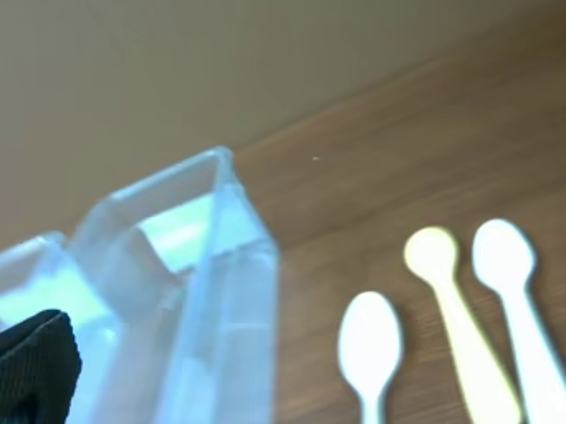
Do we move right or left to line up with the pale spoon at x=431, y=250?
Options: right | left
right
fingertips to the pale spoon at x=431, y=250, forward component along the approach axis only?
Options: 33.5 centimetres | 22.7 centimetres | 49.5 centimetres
22.7 centimetres
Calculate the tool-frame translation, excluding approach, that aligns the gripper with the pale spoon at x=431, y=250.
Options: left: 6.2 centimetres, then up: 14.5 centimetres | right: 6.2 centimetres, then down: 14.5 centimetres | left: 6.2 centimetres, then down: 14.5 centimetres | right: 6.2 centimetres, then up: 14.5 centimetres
right: 6.2 centimetres, then down: 14.5 centimetres
